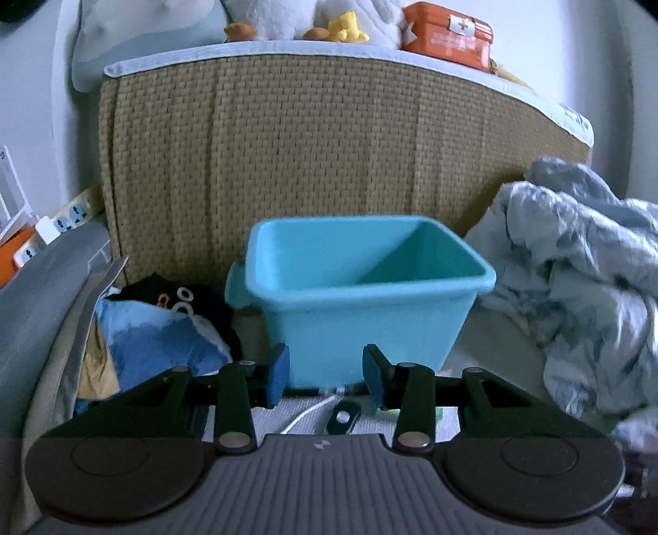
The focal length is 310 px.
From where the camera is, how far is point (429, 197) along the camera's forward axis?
20.09 inches

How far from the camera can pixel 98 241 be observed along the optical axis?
0.37 m

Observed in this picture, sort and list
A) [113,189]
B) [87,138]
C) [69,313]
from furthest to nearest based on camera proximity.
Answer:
[87,138]
[113,189]
[69,313]

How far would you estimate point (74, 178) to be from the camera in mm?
421

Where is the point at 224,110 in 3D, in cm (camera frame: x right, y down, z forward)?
(-14.8, -24.4, 39.0)

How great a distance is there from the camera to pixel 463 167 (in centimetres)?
50.9

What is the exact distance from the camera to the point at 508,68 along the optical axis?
57.7 centimetres

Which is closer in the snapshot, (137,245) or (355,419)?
(355,419)

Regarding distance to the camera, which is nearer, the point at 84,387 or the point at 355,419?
the point at 84,387

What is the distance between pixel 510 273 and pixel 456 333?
0.18m

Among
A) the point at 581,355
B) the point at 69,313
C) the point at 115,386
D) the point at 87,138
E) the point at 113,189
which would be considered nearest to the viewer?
the point at 115,386

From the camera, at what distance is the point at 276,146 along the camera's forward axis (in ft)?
1.42

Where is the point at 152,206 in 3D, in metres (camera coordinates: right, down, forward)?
(-0.272, -0.109, 0.422)

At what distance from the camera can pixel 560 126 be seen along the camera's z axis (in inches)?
20.33

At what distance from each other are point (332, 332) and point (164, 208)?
0.33 m

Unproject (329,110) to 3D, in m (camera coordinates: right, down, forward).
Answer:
(0.006, -0.255, 0.426)

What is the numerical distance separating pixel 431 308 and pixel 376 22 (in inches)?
19.69

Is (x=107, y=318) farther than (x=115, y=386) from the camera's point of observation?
Yes

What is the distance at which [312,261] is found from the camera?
419 millimetres

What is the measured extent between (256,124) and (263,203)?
123 mm

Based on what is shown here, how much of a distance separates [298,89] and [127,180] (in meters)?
0.30

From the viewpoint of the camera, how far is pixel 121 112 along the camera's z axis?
345 millimetres

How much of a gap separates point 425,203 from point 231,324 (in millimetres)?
379
